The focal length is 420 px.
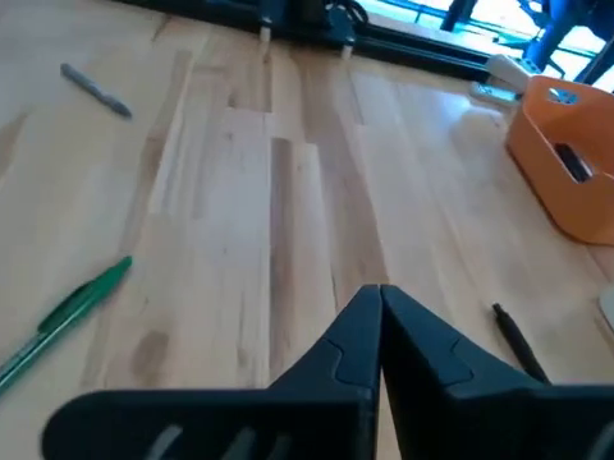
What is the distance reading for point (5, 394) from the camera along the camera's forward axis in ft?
0.678

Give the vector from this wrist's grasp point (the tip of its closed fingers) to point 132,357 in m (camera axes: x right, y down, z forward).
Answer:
(-0.113, 0.049, 0.122)

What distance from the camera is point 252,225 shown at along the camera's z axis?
1.021 ft

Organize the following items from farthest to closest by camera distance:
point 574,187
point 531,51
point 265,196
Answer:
point 531,51 > point 574,187 > point 265,196

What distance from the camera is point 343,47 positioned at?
1.756 feet

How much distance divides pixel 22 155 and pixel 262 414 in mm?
343

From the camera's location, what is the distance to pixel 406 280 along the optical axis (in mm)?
306

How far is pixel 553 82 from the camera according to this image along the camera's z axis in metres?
0.459

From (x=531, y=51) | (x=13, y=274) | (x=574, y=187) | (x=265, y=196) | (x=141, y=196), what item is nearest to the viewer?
(x=13, y=274)

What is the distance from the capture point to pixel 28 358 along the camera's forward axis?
8.40 inches

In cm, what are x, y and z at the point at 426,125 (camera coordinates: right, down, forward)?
(14.0, -12.1, 47.2)

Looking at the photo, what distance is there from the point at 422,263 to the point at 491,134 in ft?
0.866

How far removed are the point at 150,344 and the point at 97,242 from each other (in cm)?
8.1

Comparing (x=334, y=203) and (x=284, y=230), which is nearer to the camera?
(x=284, y=230)

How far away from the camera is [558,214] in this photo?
1.275ft

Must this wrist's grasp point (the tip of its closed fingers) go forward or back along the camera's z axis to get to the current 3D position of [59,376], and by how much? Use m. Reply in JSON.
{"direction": "forward", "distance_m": 0.108}

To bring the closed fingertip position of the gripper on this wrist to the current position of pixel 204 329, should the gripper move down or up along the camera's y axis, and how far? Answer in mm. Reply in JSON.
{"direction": "down", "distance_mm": 39}

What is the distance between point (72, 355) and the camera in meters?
0.224

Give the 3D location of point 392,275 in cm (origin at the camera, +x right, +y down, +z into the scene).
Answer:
(6.4, 3.4, 30.8)

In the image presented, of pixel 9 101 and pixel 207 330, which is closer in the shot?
pixel 207 330

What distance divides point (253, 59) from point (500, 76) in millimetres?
326

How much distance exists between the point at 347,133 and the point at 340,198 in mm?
103

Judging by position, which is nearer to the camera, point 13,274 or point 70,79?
point 13,274

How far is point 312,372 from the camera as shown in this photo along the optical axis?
0.204ft

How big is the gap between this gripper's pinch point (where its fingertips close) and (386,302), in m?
0.017

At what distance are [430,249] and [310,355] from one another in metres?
0.285

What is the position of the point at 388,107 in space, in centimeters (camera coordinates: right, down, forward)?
(9.6, -14.3, 47.9)
